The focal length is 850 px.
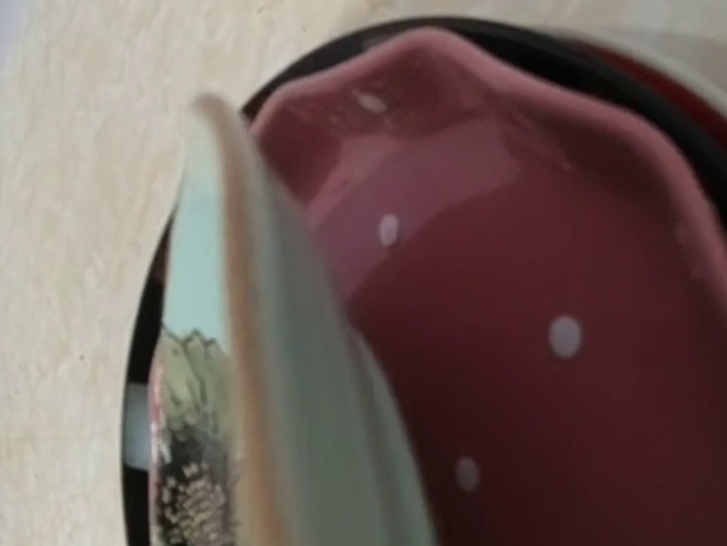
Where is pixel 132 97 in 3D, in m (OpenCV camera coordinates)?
(-0.101, -0.077, 0.361)

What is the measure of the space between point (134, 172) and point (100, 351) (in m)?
0.085

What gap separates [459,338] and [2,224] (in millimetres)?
429

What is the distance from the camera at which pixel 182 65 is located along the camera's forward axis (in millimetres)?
327

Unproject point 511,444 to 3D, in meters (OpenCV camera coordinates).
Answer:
(0.024, 0.028, 0.136)

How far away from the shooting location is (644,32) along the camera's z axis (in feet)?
0.568

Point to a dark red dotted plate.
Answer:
(574, 393)

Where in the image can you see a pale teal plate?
(325, 443)

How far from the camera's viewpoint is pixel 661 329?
11.3 cm

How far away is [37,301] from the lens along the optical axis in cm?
44.9

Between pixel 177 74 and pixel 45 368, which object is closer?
pixel 177 74

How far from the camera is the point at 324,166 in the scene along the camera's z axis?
0.597 ft

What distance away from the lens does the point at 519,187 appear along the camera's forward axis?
5.41 inches

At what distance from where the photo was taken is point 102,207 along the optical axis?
1.254ft

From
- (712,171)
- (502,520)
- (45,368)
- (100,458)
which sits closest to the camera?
(712,171)

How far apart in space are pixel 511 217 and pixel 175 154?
0.709ft

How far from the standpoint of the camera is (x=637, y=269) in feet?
0.381

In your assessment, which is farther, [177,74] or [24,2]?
[24,2]

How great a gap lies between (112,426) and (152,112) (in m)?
0.139
